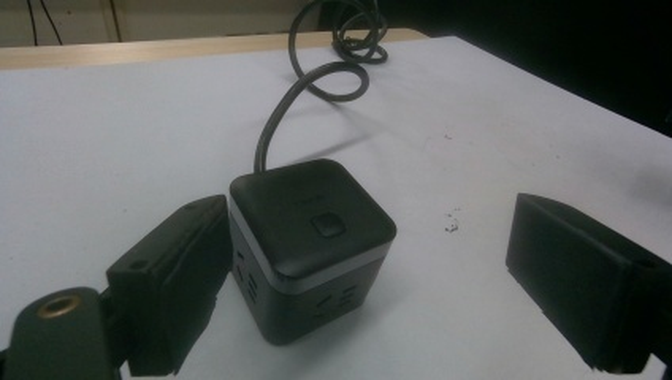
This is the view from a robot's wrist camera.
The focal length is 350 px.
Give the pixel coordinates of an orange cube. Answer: orange cube not visible
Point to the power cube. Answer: x=309, y=246
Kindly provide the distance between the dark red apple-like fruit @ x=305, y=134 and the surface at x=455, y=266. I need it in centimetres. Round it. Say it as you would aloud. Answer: not in this picture
